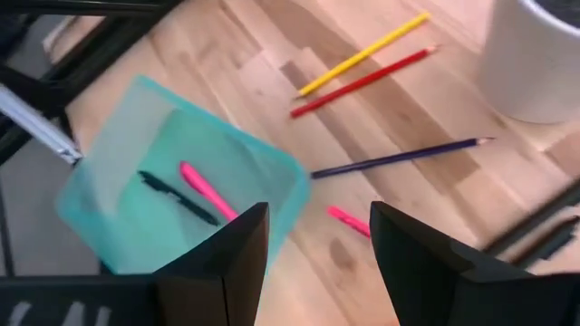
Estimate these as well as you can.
Prompt: The dark stick at x=566, y=199 is the goal: which vertical direction on screen gets the dark blue pencil at x=438, y=149 there?
Response: down

Prompt: Which is true of the black pen at x=149, y=179 compared with the dark stick at x=566, y=199: it is farther from the camera, or it is closer to the camera?
Response: farther

Prompt: which direction does the black pen at x=149, y=179 need to be dragged to reach the dark blue pencil at x=438, y=149, right or left?
Response: right

Prompt: Which horizontal direction must the dark stick at x=566, y=199 itself travel to be centred in the picture?
Response: left

